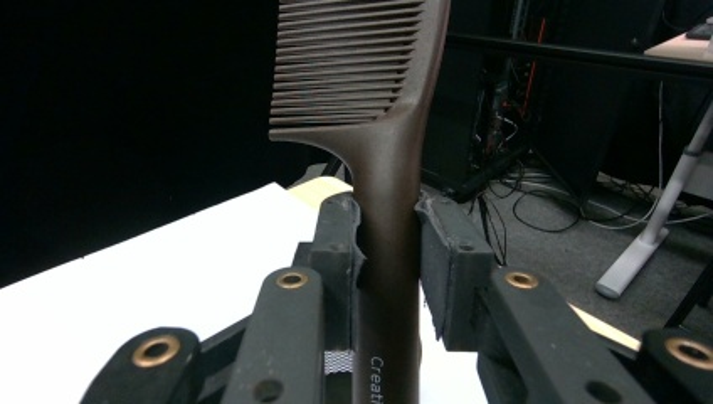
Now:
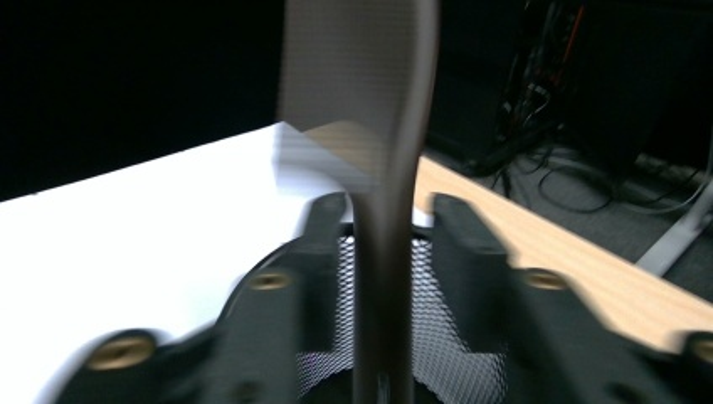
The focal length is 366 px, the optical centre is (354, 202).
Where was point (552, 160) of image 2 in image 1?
[524, 184]
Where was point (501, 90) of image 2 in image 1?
[471, 123]
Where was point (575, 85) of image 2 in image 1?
[540, 114]
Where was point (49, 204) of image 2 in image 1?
[94, 265]
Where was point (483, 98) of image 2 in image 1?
[455, 131]
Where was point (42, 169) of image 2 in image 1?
[80, 234]
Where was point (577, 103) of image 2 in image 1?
[543, 130]
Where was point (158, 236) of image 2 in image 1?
[183, 287]
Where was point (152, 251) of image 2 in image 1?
[180, 299]
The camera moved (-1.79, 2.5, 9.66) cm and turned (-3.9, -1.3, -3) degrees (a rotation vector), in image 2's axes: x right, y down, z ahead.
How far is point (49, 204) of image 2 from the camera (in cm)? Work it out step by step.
Match in image 1: (94, 265)
Lens distortion: small
Without the rotation = (94, 265) rotated by (3.9, 1.3, 3) degrees = (106, 226)
Shift in x = 106 - 49 = 57 px
Pixels from centre = 106 - 354 = -248 px
Depth = (focal length × move right - pixels from centre × move ahead) / shift = (366 × (-1.79) - (-248) × 9.66) / 57 = (-655.14 - (-2395.68)) / 57 = 1740.54 / 57 = 30.5 cm
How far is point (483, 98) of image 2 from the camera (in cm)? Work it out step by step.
Match in image 1: (455, 131)
Lens distortion: small
Without the rotation = (455, 131) rotated by (3.9, 1.3, 3) degrees = (470, 110)
Shift in x = 470 - 483 = -13 px
Pixels from centre = 470 - 354 = 116 px
Depth = (focal length × move right - pixels from centre × move ahead) / shift = (366 × (-1.79) - 116 × 9.66) / (-13) = (-655.14 - 1120.56) / (-13) = -1775.7 / (-13) = 136.6 cm
